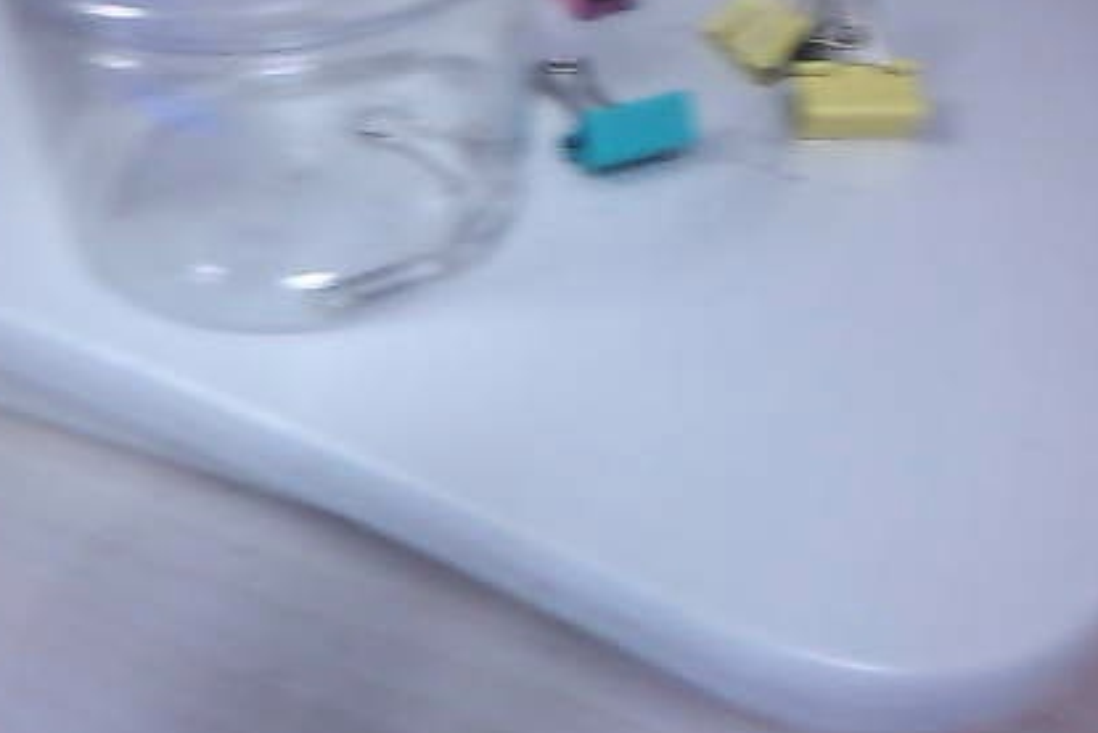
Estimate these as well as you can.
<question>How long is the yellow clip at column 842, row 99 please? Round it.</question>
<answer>3 cm</answer>
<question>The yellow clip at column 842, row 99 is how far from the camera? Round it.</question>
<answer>26 cm</answer>
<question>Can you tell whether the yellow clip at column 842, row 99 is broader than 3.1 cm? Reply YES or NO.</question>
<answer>NO</answer>
